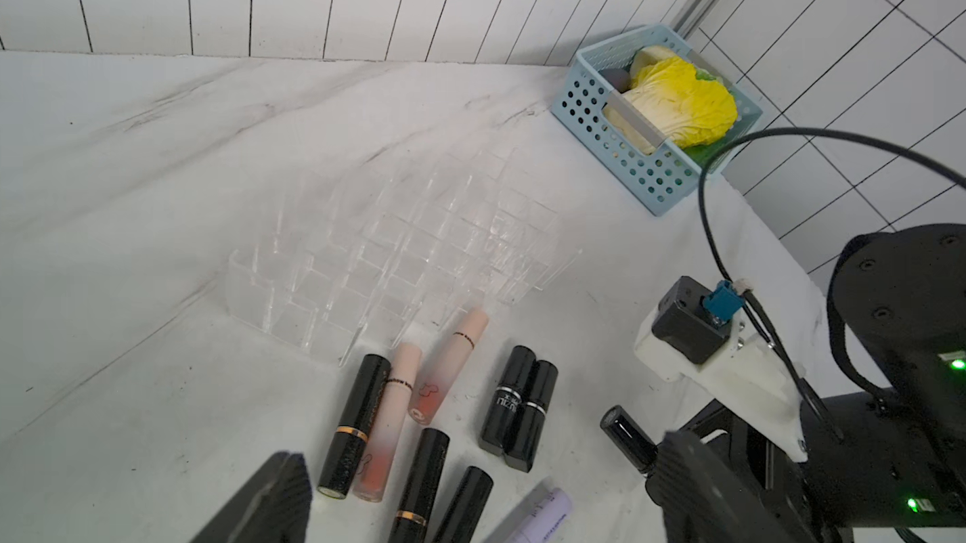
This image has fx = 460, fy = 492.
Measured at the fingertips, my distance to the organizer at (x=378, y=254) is 28.4 cm.
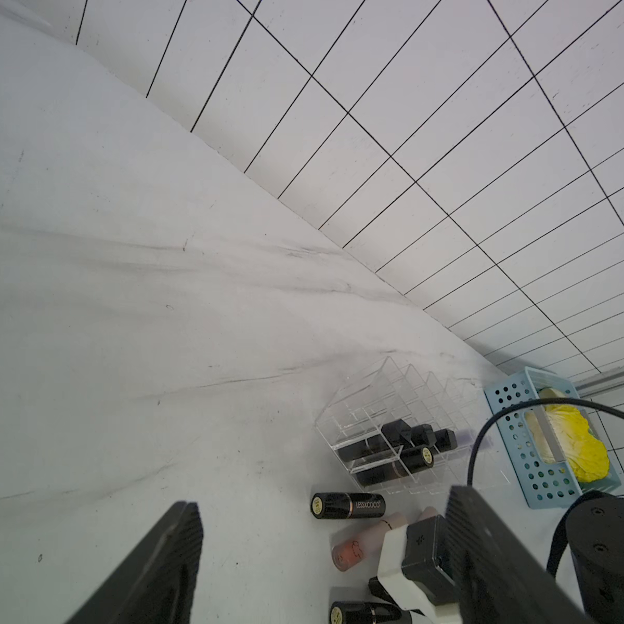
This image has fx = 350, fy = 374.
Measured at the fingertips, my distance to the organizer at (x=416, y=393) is 43.0 cm.
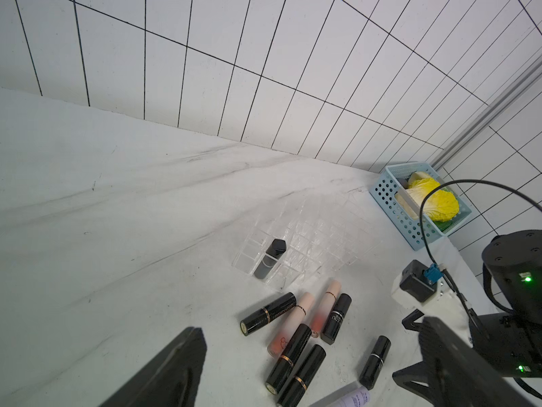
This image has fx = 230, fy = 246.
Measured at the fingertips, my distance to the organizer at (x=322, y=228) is 36.8 cm.
